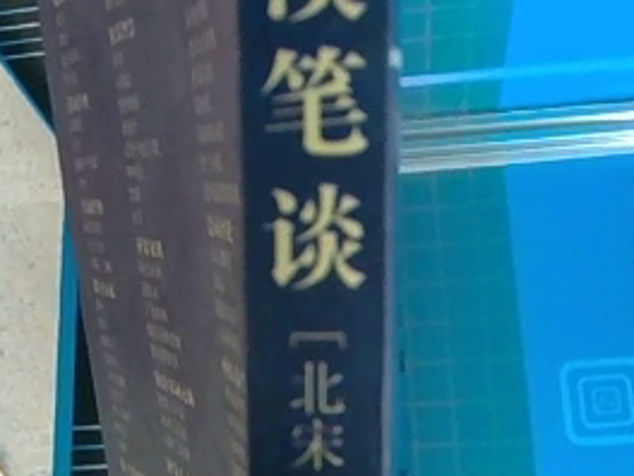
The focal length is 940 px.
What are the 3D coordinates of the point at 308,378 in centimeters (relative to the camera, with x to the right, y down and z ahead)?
(0.0, 0.7, 4.9)

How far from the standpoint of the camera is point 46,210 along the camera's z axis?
0.821 m

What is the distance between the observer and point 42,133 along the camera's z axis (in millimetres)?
826

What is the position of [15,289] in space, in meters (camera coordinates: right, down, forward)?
(-0.238, 0.042, 0.735)

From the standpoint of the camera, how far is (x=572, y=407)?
2.664ft

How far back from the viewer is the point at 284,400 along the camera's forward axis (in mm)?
49

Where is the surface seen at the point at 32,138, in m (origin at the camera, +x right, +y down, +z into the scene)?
(-0.242, -0.083, 0.806)

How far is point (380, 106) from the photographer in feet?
0.157

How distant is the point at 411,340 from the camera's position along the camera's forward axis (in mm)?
854

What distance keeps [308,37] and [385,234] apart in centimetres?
1.1

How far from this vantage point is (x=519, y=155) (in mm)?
901

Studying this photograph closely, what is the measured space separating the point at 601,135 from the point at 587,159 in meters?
0.025

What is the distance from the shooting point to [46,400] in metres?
0.772

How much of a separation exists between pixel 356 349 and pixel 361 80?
0.045 ft

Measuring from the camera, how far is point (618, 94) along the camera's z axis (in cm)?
88.9
